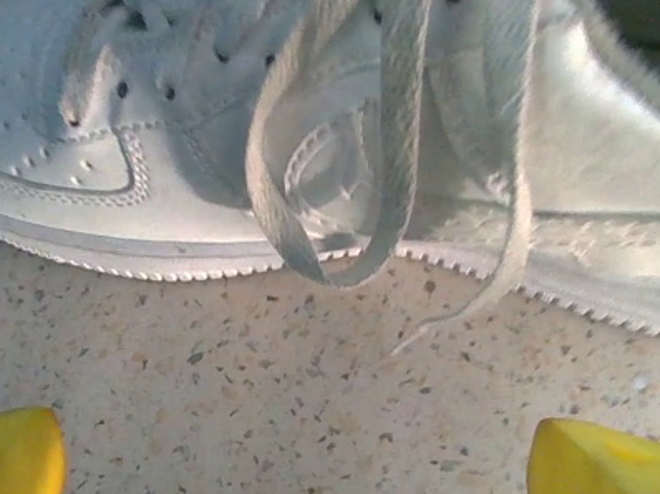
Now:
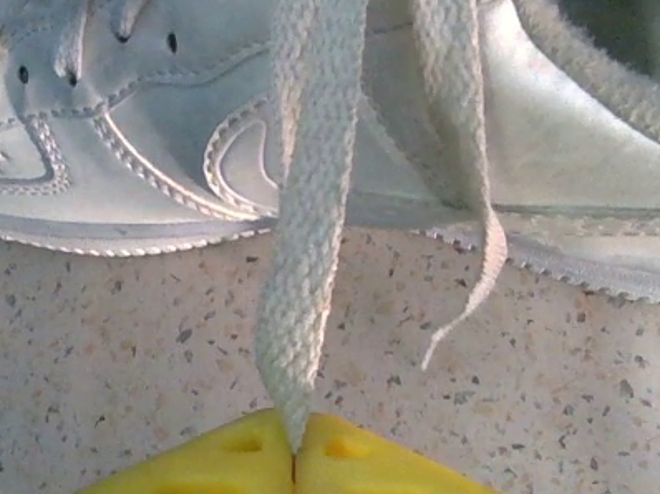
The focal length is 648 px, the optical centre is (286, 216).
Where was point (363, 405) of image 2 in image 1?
[353, 455]
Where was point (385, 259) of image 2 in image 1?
[397, 321]
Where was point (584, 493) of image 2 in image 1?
out of view
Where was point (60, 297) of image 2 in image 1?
[86, 300]
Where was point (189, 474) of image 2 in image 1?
moved
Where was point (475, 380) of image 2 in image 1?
[464, 451]
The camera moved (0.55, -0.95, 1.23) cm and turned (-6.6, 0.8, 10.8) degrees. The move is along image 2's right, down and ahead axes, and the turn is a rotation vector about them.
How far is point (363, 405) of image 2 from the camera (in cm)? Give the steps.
In image 1: (353, 455)
Lens distortion: small
Without the rotation = (353, 455) rotated by (6.6, -0.8, -10.8) degrees = (377, 358)
Parallax in y = 358 - 405 = -47 px
Pixels from centre = 358 - 216 = 142 px
Depth = (focal length × move down - pixels from centre × move ahead) / parallax = (648 × (-0.95) - 142 × 1.23) / (-47) = (-615.6 - 174.66) / (-47) = -790.26 / (-47) = 16.8 cm
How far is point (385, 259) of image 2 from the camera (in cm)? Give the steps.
In image 1: (397, 321)
Lens distortion: small
Without the rotation = (397, 321) rotated by (6.6, -0.8, -10.8) degrees = (397, 224)
Parallax in y = 224 - 259 = -35 px
Pixels from centre = 224 - 216 = 8 px
Depth = (focal length × move down - pixels from centre × move ahead) / parallax = (648 × (-0.95) - 8 × 1.23) / (-35) = (-615.6 - 9.84) / (-35) = -625.44 / (-35) = 17.9 cm
